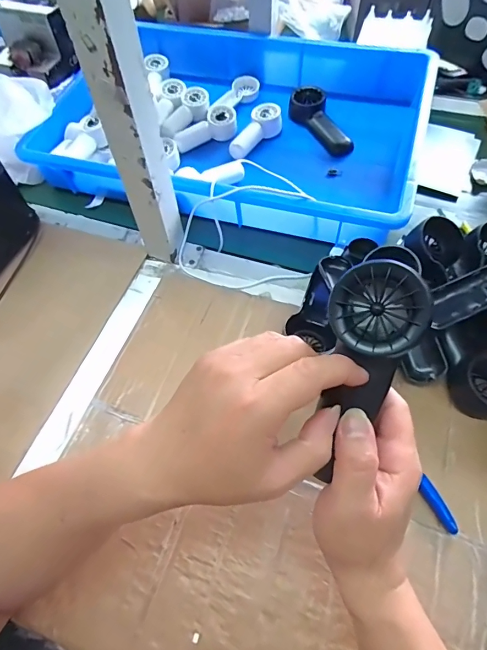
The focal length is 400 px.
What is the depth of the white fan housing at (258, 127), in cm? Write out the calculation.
Opposite edges: (228, 148), (281, 111)
True size ≈ 10.5 cm
Apparent size = √((281 - 228)² + (148 - 111)²) = 65 px
Distance from the camera = focal length · true size / apparent size = 400 · 10.5 / 65 = 64.6 cm
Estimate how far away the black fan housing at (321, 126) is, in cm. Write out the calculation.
Opposite edges: (297, 88), (337, 158)
True size ≈ 13.0 cm
Apparent size = √((337 - 297)² + (158 - 88)²) = 81 px
Distance from the camera = focal length · true size / apparent size = 400 · 13.0 / 81 = 64.2 cm
